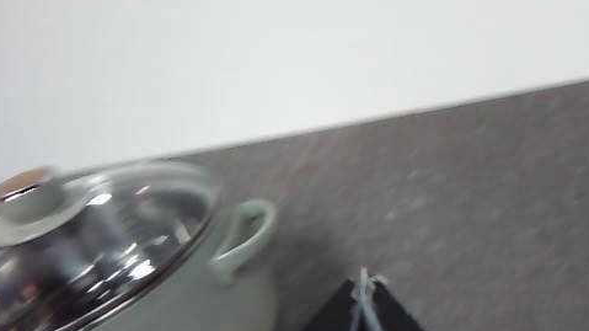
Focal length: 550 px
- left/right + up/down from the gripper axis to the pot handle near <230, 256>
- left by 0.09 metres; down by 0.10 metres
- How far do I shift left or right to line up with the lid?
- left by 0.24 metres
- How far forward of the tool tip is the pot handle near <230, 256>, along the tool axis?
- approximately 0.21 metres
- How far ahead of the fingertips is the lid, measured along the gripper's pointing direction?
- approximately 0.28 metres
